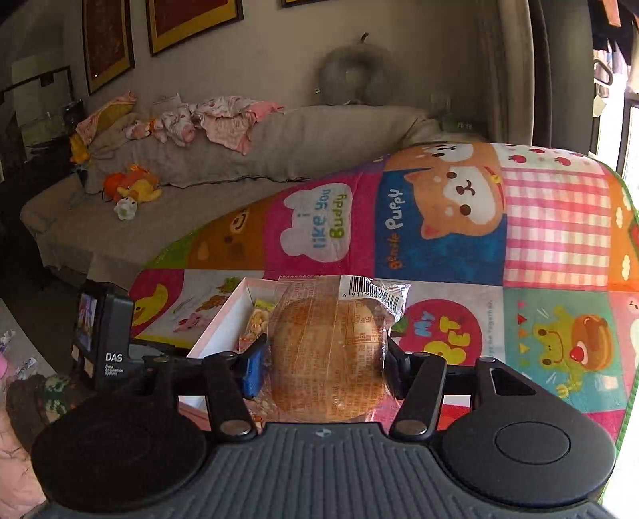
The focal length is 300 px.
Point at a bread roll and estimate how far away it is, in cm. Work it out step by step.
Location: (324, 343)
Endpoints: (272, 361), (381, 357)
Apparent size = √((381 - 272)² + (361 - 357)²) = 109 px
Physical size ≈ 4.4 cm
Distance from the camera = focal length × physical size / apparent size = 300 × 4.4 / 109 = 12.1 cm
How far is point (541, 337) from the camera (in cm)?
31.6
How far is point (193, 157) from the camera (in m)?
1.25
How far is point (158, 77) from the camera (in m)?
1.31
